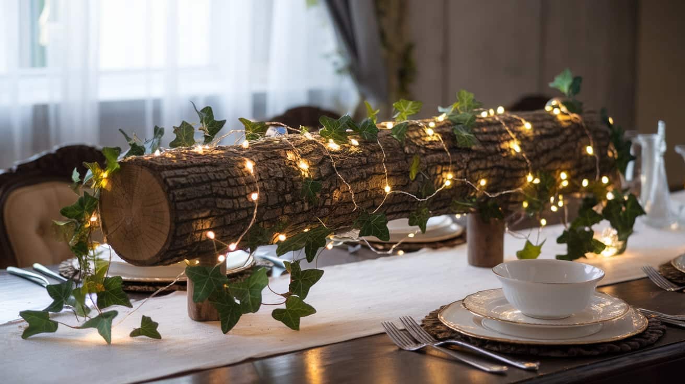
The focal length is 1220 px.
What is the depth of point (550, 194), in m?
2.209
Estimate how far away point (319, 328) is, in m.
1.759
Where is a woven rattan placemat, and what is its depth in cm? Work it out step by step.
Location: (551, 350)
Edge pixels: (421, 325), (656, 342)
Size in the image = √((656 − 421)² + (342 − 325)²) = 236 px
True size ≈ 31.2 cm
Depth = focal length × true size / size in the image = 1220 × 31.2 / 236 = 161.3 cm
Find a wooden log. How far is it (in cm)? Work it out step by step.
Location: (223, 182)
Edge pixels: (103, 217), (607, 138)
Size in the image = √((607 − 103)² + (217 − 138)²) = 510 px
True size ≈ 76.0 cm
Depth = focal length × true size / size in the image = 1220 × 76.0 / 510 = 181.8 cm
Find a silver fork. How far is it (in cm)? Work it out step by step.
Location: (434, 341)
Edge pixels: (399, 319), (536, 370)
Size in the image = √((536 − 399)² + (370 − 319)²) = 146 px
True size ≈ 20.0 cm
Depth = focal length × true size / size in the image = 1220 × 20.0 / 146 = 167.1 cm
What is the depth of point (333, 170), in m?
1.856
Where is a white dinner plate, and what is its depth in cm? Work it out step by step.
Location: (483, 331)
Edge pixels: (438, 317), (641, 331)
Size in the image = √((641 − 438)² + (331 − 317)²) = 203 px
True size ≈ 28.0 cm
Depth = focal length × true size / size in the image = 1220 × 28.0 / 203 = 168.3 cm
